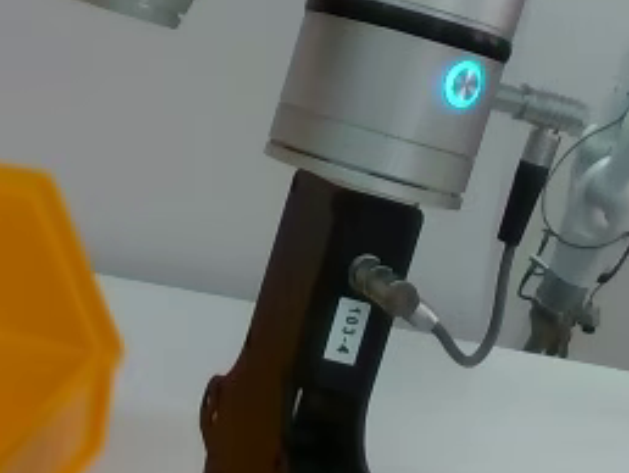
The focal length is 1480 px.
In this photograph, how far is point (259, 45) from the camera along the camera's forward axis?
831mm

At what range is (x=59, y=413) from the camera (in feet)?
1.564

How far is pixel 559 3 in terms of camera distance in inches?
94.84

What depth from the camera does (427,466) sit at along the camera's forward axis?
2.087 feet

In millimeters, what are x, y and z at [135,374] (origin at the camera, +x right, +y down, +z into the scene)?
(-83, 65, 692)

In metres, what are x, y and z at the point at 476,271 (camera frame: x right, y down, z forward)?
(0.090, 0.019, 0.852)

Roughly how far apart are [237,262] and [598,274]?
49.04 inches

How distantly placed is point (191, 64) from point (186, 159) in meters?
0.055

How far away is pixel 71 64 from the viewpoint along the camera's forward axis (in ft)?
2.773

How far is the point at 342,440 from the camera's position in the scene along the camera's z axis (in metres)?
0.409

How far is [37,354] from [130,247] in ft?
1.130

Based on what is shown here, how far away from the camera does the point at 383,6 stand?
1.313 feet

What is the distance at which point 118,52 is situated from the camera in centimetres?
84.1

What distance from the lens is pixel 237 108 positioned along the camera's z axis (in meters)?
0.841

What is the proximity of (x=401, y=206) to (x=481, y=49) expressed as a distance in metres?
0.047

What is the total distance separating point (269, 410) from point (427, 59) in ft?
0.346

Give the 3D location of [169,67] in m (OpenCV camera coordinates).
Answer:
(-0.082, -0.097, 0.839)
